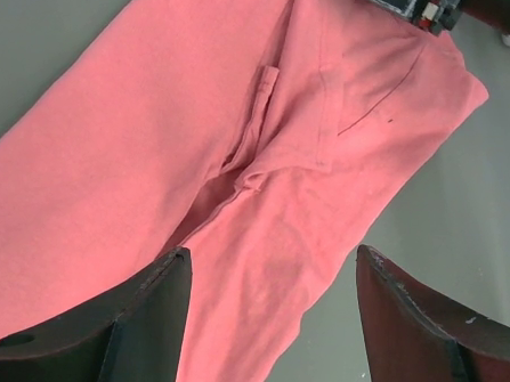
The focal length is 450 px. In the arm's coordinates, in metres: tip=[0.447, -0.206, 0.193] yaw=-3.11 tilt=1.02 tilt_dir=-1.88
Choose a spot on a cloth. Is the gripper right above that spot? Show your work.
Cloth: at (241, 120)
Where the gripper would land: (157, 244)
Offset right in the picture: about 0.057 m
Offset up in the picture: about 0.088 m
Picture right, in the arm's axes = (cos(yaw), sin(yaw)) = (cos(-3.11), sin(-3.11)) = (-1.000, -0.032)
Picture up, in the arm's axes = (-sin(yaw), cos(yaw)) = (0.032, -1.000)
Move = offset right * picture right + offset up * picture up = 0.057 * (-1.000, -0.032) + 0.088 * (0.032, -1.000) = (-0.054, -0.090) m
Target = tip + move = (0.447, -0.206) + (-0.054, -0.090) = (0.393, -0.296) m
Distance to move = sqrt((-0.054)^2 + (-0.090)^2) = 0.105 m
Lined up (within 0.02 m)? 0.105 >= 0.02, so no
